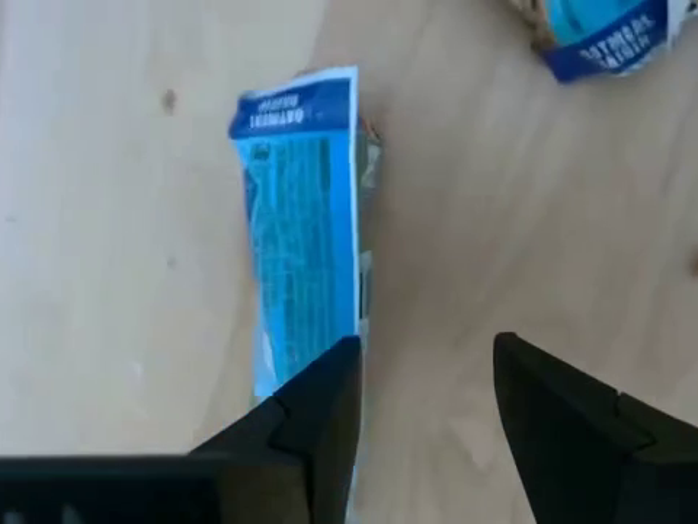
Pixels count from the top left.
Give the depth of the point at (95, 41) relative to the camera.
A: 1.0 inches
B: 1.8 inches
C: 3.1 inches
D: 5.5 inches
D
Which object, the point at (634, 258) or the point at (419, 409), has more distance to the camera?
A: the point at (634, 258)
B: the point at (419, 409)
B
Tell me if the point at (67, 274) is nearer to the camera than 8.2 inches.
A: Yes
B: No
A
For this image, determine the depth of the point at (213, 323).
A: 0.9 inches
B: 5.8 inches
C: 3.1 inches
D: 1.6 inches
B
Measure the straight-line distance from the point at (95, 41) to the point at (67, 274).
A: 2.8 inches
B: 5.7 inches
A
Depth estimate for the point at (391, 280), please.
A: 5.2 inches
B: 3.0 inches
A
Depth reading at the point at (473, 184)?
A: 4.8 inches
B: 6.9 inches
A
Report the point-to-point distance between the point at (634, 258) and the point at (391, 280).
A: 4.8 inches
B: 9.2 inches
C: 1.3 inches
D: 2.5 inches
D
